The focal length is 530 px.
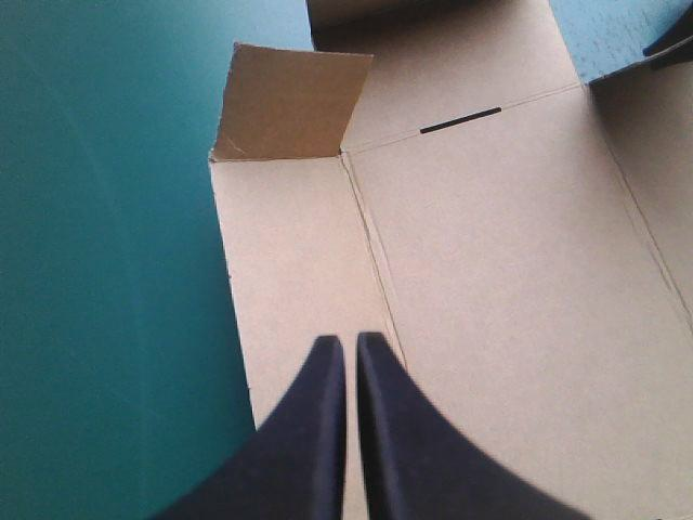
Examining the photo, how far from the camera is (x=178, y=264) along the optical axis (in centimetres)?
39.4

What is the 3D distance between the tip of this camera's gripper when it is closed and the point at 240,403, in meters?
0.256

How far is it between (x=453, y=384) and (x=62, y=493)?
0.848 feet

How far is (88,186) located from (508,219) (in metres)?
0.322

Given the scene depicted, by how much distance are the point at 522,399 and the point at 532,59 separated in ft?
0.849

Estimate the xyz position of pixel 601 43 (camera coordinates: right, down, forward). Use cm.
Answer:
(20.4, -14.9, 42.6)

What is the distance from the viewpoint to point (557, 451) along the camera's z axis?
12.80 inches

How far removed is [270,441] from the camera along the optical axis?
7.7 cm

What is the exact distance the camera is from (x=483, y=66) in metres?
0.426

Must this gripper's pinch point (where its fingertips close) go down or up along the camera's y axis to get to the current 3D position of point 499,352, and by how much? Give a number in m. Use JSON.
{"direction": "down", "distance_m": 0.046}

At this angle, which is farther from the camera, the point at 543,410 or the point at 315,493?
the point at 543,410

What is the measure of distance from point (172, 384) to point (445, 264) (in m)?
0.202

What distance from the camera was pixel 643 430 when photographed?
12.77 inches

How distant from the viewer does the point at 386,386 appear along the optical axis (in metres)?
0.091

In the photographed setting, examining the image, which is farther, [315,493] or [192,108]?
[192,108]

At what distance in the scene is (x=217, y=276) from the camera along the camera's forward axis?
1.272ft

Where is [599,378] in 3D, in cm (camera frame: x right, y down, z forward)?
(16.0, 9.1, 33.7)

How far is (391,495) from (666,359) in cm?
34.2

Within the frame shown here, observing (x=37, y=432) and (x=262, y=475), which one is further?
(x=37, y=432)

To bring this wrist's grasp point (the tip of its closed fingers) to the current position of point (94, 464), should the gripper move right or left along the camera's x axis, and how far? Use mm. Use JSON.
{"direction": "left", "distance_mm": 161}

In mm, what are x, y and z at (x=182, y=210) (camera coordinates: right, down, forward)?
(-122, -17, 410)

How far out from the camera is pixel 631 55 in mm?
420

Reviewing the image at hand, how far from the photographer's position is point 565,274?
36.2 centimetres

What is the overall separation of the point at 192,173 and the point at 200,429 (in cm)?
18.9

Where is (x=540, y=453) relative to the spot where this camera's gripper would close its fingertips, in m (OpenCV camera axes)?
(0.118, 0.101, 0.206)
